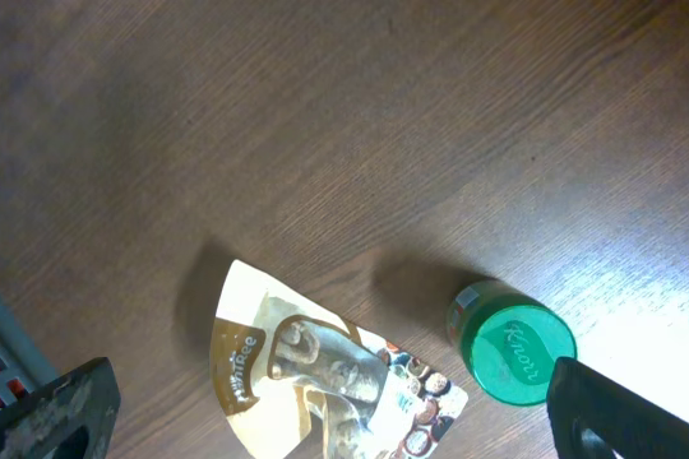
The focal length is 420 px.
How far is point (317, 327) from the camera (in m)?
0.34
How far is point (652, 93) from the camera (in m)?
0.32
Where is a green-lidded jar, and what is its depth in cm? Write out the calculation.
Pixel: (509, 335)
Opposite edges: (477, 381), (535, 299)
Span in pixels = √((535 - 477)² + (381 - 299)²) = 100 px
True span ≈ 6.2 cm
Distance from the camera = focal length · true span / span in pixels = 420 · 6.2 / 100 = 26.0 cm
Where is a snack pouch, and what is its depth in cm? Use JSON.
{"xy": [299, 364], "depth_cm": 31.4}
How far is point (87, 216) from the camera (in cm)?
35.9
